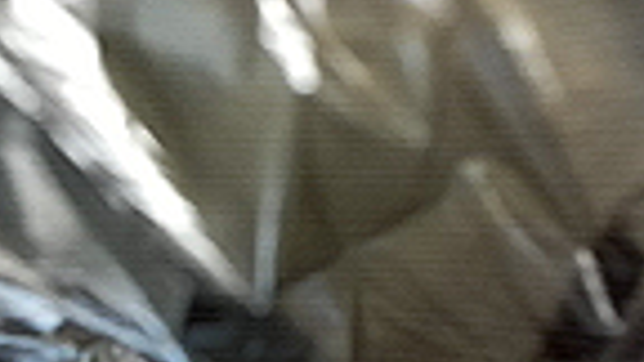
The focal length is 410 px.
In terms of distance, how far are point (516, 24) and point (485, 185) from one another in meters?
0.060

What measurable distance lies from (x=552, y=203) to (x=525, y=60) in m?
0.056

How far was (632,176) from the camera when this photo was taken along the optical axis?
157 millimetres

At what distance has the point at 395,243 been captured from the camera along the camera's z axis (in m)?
0.166

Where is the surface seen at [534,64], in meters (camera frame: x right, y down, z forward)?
(0.077, -0.042, 0.149)

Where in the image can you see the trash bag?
(413, 207)

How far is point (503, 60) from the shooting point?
0.150 metres

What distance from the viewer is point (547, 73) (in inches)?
5.90

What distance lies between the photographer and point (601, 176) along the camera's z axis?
0.158 metres

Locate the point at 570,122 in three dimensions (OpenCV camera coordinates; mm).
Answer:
(93, -22, 153)

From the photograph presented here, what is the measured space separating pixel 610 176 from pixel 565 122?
29mm

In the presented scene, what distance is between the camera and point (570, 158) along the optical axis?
0.156m

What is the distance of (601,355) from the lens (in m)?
0.149

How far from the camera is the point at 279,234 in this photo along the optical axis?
165mm

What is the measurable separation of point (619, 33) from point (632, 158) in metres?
0.047
